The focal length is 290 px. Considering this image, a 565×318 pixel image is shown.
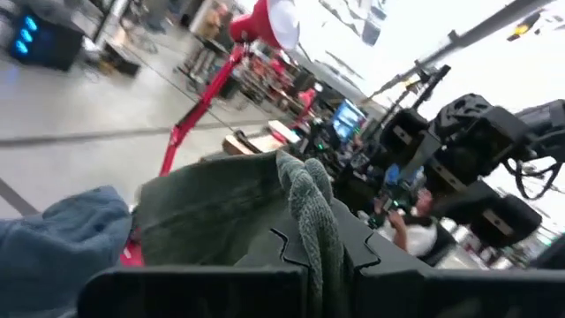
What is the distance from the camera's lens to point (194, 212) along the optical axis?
15.7 centimetres

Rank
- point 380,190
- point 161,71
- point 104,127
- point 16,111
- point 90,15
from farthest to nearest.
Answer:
1. point 161,71
2. point 90,15
3. point 104,127
4. point 16,111
5. point 380,190

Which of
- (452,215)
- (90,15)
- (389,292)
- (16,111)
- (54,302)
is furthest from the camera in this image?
(90,15)

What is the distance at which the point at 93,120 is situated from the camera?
250.5 centimetres

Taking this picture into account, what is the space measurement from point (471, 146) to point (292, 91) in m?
5.775

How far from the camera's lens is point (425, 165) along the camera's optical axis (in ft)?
1.148

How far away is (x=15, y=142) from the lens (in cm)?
179.4

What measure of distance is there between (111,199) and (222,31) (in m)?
5.506

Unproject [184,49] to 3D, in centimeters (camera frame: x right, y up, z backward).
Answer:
(-190.9, 214.5, -547.3)

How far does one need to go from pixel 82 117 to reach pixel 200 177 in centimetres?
285.2

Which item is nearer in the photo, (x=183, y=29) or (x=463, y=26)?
(x=463, y=26)

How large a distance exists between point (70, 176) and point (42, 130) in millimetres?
492

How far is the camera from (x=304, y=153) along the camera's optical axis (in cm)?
194.9

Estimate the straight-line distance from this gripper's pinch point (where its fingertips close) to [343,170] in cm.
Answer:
49.3

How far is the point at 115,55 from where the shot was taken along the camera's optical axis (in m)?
3.622

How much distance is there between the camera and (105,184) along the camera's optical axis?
1978 millimetres

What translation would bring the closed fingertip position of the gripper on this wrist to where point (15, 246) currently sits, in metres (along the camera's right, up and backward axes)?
(-0.231, -0.051, -0.123)

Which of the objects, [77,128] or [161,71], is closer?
[77,128]

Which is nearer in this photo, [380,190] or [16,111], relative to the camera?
[380,190]

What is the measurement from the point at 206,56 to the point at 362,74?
2834mm

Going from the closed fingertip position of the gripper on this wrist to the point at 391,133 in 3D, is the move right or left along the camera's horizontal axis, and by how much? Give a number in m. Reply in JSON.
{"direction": "right", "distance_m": 0.132}

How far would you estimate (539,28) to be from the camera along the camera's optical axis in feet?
8.227

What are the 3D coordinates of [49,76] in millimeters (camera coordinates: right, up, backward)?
(-2188, 794, -2639)

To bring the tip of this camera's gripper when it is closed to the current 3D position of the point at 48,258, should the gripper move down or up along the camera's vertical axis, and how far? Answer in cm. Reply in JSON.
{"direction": "down", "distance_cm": 6.4}

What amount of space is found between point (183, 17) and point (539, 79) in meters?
5.528

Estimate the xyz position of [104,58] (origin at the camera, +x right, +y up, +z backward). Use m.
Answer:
(-2.237, 1.279, -3.527)

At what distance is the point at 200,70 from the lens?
5.307 m
